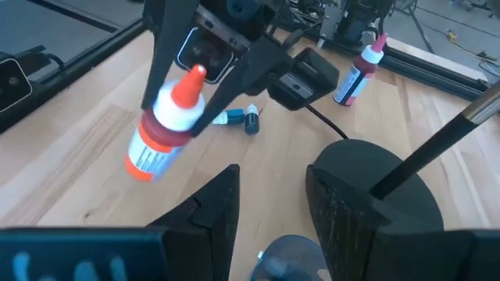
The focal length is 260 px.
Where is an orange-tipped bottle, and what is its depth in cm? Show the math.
Pixel: (162, 136)
Endpoints: (150, 108), (190, 137)
Apparent span = sqrt((190 - 150)**2 + (137 - 108)**2) = 49 px
Real span ~ 2.9 cm
Distance from the camera = focal length * real span / apparent span = 260 * 2.9 / 49 = 15.4 cm
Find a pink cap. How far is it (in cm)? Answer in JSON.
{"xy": [377, 46], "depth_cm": 35.0}
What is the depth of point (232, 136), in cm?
31.6
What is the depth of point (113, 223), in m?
0.22
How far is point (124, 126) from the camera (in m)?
0.29
